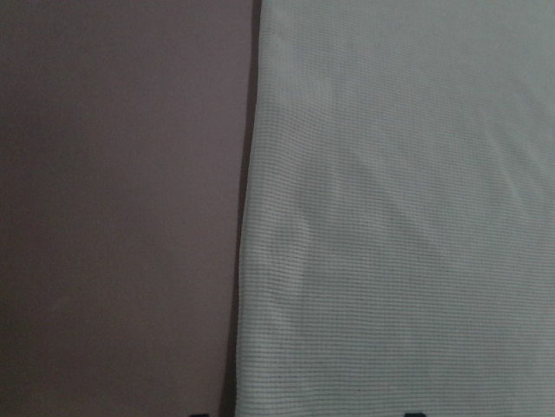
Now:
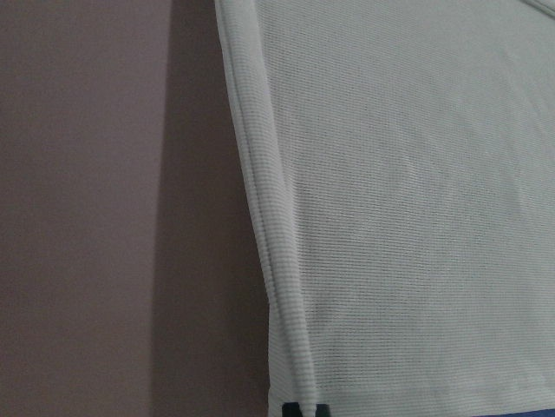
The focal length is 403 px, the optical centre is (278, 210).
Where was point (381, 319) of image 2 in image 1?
[494, 362]
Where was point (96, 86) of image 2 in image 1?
[179, 104]
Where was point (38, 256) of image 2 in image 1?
[122, 295]
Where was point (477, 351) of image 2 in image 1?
out of view
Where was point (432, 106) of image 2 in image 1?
[533, 115]
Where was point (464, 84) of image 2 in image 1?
out of view
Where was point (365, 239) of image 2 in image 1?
[471, 269]
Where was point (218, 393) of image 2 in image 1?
out of view
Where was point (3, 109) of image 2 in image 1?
[83, 132]
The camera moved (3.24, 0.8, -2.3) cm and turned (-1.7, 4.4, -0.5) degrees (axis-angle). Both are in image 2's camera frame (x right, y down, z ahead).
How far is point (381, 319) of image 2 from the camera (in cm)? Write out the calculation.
Same point in image 1: (494, 362)
Lens distortion: small
Without the rotation = (494, 362) rotated by (1.7, -4.4, 0.5) degrees = (452, 345)
Shift in x = 452 - 381 = 71 px
Pixels from centre = 452 - 278 = 174 px
Depth = (focal length × move right - pixels from centre × move ahead) / shift = (403 × 3.24 - 174 × (-2.3)) / 71 = (1305.72 - (-400.2)) / 71 = 1705.92 / 71 = 24.0 cm
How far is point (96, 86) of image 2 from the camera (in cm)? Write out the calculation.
Same point in image 1: (179, 104)
Lens distortion: small
Without the rotation = (179, 104) rotated by (1.7, -4.4, 0.5) degrees = (146, 88)
Shift in x = 146 - 96 = 50 px
Pixels from centre = 146 - 278 = -132 px
Depth = (focal length × move right - pixels from centre × move ahead) / shift = (403 × 3.24 - (-132) × (-2.3)) / 50 = (1305.72 - 303.6) / 50 = 1002.12 / 50 = 20.0 cm
